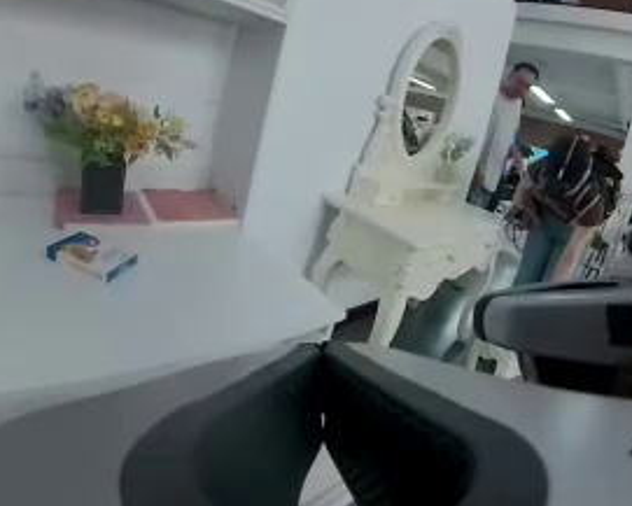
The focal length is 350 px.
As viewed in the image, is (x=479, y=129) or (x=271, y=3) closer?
(x=271, y=3)

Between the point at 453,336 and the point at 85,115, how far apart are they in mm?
2134

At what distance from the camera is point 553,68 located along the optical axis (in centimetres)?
380.0

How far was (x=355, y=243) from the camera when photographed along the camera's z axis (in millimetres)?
1323

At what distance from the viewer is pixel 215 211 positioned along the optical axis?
0.888 metres

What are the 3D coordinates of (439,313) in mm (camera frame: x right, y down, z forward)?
(805, 415, 2273)

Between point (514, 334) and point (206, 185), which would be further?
point (206, 185)

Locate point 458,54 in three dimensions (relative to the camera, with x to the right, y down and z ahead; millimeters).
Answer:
(706, -948, 1461)

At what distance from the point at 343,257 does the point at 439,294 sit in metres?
1.370

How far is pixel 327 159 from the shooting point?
1.317 m

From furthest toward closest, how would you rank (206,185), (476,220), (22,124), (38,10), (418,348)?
(418,348) > (476,220) > (206,185) > (22,124) > (38,10)

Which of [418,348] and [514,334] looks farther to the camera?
[418,348]

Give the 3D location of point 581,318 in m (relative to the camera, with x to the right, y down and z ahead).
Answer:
(0.111, 0.032, 0.129)

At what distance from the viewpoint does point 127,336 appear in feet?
1.484

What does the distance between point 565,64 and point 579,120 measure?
1.335m

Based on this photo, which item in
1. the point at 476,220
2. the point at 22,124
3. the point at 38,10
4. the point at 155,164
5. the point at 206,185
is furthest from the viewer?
the point at 476,220

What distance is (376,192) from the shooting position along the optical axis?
136.3 centimetres

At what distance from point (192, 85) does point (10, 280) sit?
2.144ft

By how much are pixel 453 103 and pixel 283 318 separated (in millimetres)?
1576

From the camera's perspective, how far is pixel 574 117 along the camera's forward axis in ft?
14.698

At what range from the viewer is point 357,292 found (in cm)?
182.9

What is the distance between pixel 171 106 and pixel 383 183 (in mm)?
851

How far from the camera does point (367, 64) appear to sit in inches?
47.87
